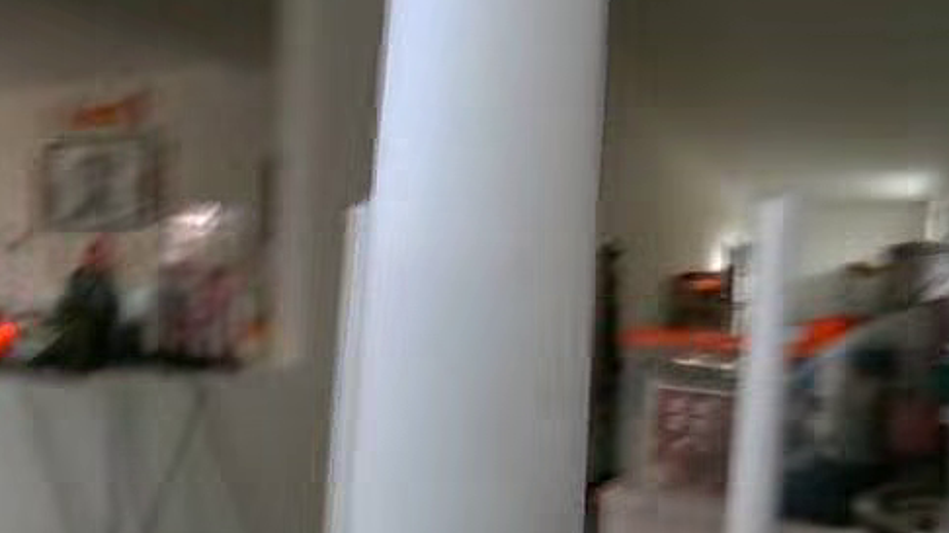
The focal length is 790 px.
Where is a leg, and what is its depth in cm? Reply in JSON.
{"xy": [475, 328], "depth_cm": 8.4}
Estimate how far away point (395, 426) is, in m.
0.086
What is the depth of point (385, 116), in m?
0.101
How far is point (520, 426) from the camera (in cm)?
8.5
